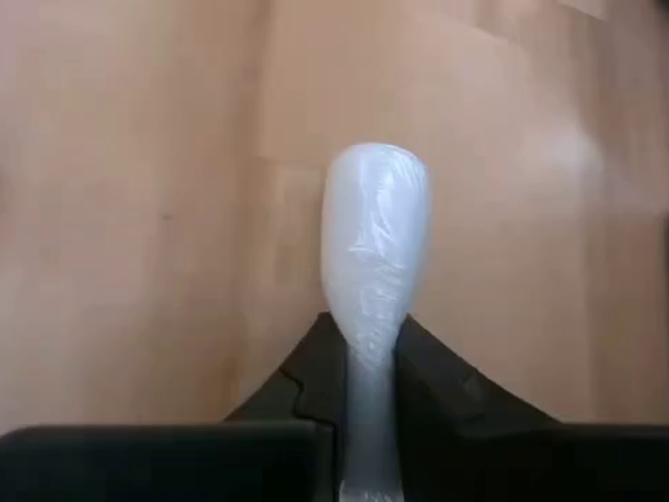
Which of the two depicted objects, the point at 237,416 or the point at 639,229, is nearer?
the point at 237,416

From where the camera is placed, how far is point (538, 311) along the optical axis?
0.404 ft

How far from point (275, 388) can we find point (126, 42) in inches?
3.25

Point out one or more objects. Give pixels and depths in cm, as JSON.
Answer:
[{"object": "white packet", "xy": [372, 279], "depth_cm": 9.2}]

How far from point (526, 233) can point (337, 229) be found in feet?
0.20

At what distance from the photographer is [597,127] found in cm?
14.4

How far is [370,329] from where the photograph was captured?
0.09 m

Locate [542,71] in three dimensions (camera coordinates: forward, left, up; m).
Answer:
(0.140, -0.064, 0.055)

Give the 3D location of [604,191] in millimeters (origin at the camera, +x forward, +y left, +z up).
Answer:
(139, -83, 18)

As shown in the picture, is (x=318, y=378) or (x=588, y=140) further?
(x=588, y=140)

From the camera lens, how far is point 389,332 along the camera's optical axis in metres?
0.09

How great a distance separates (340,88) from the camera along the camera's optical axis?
115mm

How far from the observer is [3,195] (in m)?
0.09

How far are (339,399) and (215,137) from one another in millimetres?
65

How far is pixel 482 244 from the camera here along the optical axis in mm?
121

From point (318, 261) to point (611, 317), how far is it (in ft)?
0.29

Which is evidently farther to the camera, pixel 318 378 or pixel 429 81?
pixel 429 81

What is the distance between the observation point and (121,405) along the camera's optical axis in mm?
86
